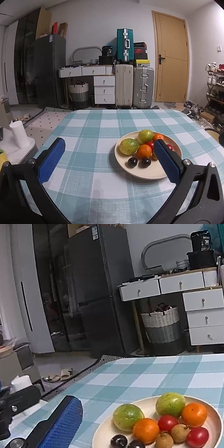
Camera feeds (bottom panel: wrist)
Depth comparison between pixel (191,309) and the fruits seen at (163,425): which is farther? Pixel (191,309) lies farther out.
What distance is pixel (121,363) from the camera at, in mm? Estimated at 703 millimetres.
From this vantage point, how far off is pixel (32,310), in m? It's about 3.116 metres away.
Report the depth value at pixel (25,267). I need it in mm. Pixel (25,267) sits about 2990 millimetres away.
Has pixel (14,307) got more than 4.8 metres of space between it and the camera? nope
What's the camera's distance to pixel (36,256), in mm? Roughly 2802 millimetres.
